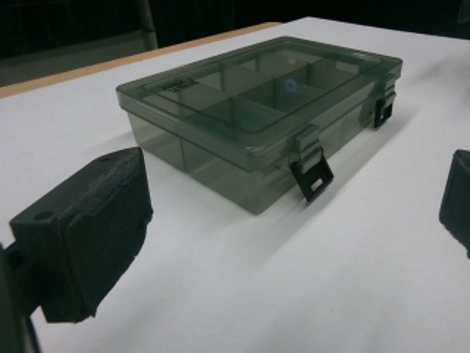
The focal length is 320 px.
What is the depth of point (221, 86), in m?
0.288
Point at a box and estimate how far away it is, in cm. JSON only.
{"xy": [256, 111], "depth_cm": 21.1}
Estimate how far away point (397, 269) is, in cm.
15.6
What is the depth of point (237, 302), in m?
0.141
